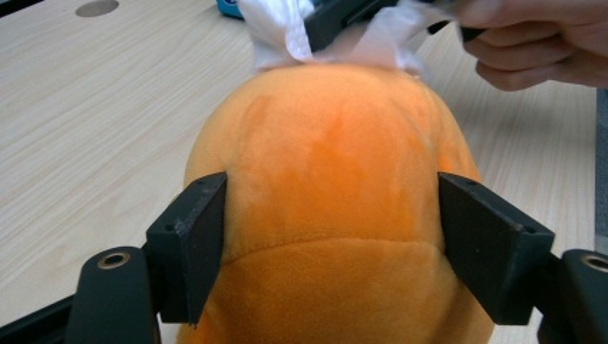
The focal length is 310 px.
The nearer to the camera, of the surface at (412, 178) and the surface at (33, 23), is the surface at (412, 178).
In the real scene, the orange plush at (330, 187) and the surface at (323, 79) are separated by 4.8 centimeters, point to point.
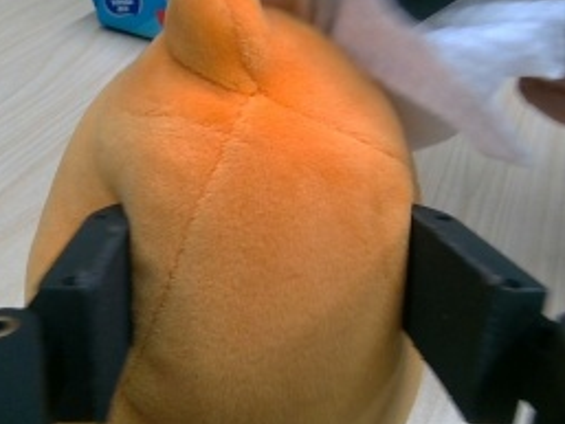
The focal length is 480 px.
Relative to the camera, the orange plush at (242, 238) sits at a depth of 8.3 centimeters.
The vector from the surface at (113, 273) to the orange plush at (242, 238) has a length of 2.3 centimeters.
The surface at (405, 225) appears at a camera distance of 9.3 centimeters.
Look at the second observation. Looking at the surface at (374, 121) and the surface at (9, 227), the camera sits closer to the surface at (374, 121).
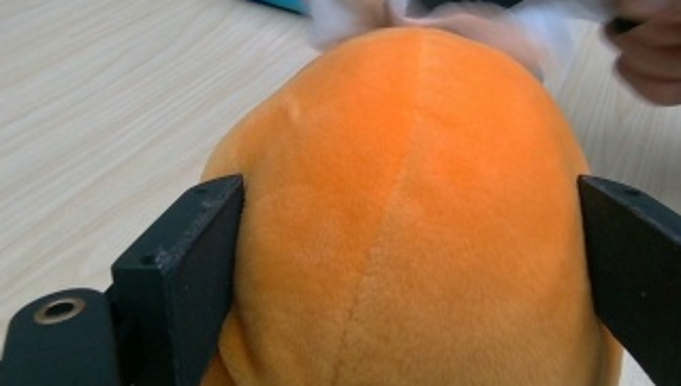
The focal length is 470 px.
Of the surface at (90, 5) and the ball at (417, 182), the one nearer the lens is the ball at (417, 182).
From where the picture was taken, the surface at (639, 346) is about 7.4 centimeters away.
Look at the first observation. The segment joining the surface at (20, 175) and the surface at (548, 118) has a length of 38.1 centimeters.
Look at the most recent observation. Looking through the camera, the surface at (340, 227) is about 7.5 centimeters away.
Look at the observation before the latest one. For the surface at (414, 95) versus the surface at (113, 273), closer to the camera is the surface at (113, 273).
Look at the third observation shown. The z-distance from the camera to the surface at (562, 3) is 13.4 centimeters.
